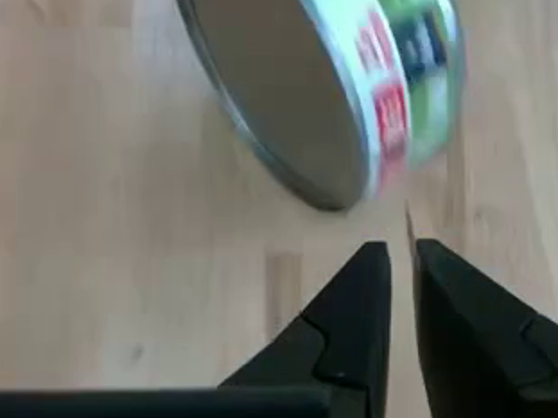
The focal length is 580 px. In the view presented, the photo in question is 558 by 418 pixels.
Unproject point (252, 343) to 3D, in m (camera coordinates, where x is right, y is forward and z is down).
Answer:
(-0.007, 0.166, 0.037)

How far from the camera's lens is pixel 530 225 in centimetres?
18.0

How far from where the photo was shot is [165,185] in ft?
0.599

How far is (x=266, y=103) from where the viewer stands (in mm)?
164

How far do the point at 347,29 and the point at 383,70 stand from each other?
0.011m

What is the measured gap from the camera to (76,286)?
17.1 centimetres

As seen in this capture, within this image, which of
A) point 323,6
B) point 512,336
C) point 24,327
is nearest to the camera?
point 512,336

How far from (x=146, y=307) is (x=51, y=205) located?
42mm

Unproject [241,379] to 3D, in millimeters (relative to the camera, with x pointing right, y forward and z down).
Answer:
(-4, 63, 18)

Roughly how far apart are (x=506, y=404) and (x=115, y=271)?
132 mm

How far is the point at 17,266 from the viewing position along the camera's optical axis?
173 millimetres

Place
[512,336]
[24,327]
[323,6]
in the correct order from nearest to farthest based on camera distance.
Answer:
[512,336] < [323,6] < [24,327]

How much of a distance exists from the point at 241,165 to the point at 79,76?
0.060m

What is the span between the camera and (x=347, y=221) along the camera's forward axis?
17.9cm

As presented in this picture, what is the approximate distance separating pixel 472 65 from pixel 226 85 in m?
0.090

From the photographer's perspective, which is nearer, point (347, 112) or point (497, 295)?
point (497, 295)

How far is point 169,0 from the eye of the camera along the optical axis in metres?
0.208

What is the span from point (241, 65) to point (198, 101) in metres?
0.035

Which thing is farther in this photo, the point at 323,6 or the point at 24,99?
the point at 24,99

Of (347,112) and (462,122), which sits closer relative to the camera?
(347,112)

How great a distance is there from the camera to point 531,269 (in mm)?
175

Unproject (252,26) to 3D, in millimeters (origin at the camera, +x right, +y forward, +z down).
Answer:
(-6, 145, -45)

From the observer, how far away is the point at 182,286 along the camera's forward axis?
0.172 metres
